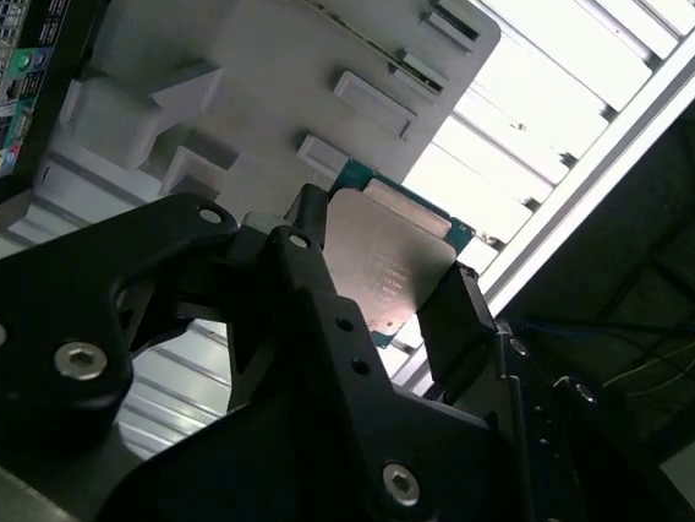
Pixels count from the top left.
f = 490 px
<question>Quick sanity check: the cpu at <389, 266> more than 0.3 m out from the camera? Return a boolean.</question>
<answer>False</answer>
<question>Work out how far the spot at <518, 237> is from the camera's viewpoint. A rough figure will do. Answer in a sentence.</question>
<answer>Along the camera's viewing axis, the spot at <518, 237> is 0.37 m out.</answer>
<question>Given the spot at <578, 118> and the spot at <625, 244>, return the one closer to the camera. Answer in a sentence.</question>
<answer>Checking the spot at <578, 118> against the spot at <625, 244>, the one with less depth is the spot at <578, 118>.</answer>
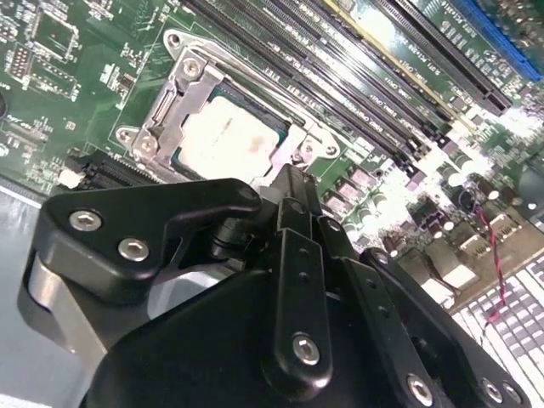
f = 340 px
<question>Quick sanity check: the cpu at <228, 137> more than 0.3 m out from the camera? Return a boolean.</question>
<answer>False</answer>
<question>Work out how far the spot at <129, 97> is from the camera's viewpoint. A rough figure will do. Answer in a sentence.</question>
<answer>Along the camera's viewing axis, the spot at <129, 97> is 0.17 m out.</answer>
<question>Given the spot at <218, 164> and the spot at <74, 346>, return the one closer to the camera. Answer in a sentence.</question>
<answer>Checking the spot at <218, 164> against the spot at <74, 346>, the one with less depth is the spot at <74, 346>.</answer>
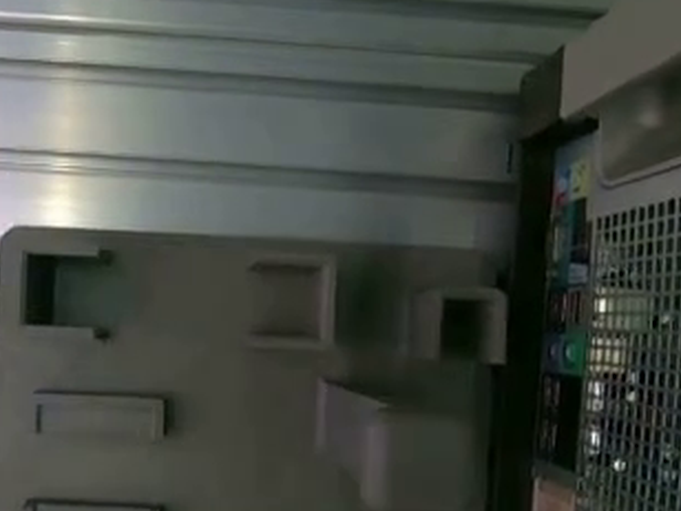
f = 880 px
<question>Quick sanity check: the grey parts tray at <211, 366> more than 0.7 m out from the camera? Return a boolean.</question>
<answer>False</answer>
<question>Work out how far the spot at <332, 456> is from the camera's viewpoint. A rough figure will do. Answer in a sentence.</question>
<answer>Along the camera's viewing axis, the spot at <332, 456> is 0.36 m out.</answer>
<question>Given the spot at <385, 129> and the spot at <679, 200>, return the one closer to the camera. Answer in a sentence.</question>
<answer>Checking the spot at <385, 129> against the spot at <679, 200>, the one with less depth is the spot at <679, 200>.</answer>
